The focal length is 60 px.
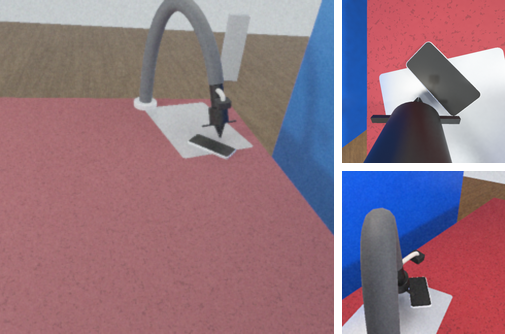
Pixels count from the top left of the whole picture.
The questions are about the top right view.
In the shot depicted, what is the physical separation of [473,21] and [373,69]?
0.247m

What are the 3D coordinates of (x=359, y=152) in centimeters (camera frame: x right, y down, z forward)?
(-100.7, 110.7, 99.6)

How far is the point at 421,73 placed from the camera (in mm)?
137

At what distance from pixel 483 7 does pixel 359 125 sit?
78.3 cm

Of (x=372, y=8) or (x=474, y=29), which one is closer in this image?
(x=474, y=29)

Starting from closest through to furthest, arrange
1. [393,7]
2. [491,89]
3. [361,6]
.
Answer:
[491,89] < [393,7] < [361,6]

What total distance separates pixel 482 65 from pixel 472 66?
18 mm

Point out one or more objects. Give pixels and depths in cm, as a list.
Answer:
- phone [442, 79]: 13.0 cm

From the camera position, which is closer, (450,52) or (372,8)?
(450,52)

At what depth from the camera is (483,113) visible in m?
0.128

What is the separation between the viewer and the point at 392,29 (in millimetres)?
154

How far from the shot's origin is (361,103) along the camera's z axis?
0.451m

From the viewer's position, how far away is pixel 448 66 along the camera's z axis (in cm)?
12.8

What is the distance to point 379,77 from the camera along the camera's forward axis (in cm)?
16.2

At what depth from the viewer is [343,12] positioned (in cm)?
34.7

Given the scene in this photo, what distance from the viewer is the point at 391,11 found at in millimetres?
153

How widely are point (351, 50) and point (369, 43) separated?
0.378 m

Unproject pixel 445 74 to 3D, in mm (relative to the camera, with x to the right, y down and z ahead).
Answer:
(45, -14, 129)
